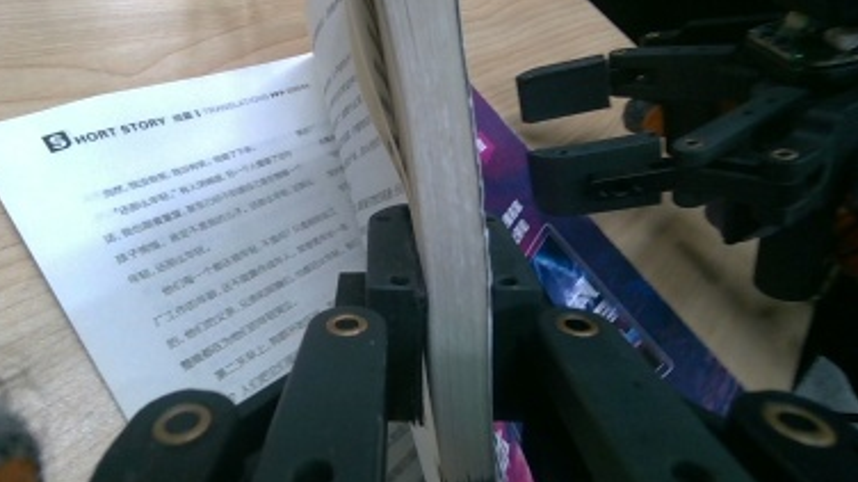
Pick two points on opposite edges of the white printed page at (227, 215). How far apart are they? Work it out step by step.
Physical size ~ 9.5 cm
Edges: (50, 287), (342, 169)
Apparent size = sqrt((342 - 50)**2 + (287 - 169)**2) = 315 px
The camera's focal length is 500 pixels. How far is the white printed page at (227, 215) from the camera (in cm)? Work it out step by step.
Depth = focal length * physical size / apparent size = 500 * 9.5 / 315 = 15.1 cm
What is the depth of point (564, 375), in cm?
6.1
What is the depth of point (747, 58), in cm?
17.6
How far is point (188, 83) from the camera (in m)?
0.17
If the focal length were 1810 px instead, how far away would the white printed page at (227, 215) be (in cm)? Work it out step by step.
Depth = focal length * physical size / apparent size = 1810 * 9.5 / 315 = 54.6 cm
